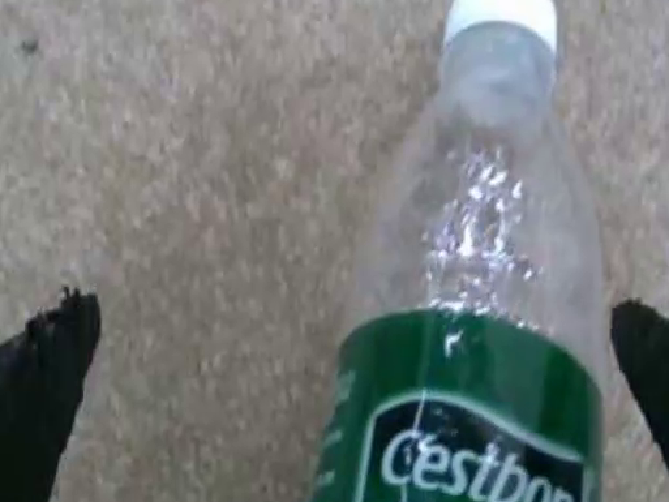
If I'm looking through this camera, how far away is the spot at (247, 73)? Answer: 0.194m
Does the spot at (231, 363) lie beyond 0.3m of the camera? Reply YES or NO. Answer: NO
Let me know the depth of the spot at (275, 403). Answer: 0.161m
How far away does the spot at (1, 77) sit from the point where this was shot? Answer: 0.177m
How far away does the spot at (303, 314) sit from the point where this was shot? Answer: 0.171m
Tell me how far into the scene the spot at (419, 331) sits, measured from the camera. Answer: 0.113m
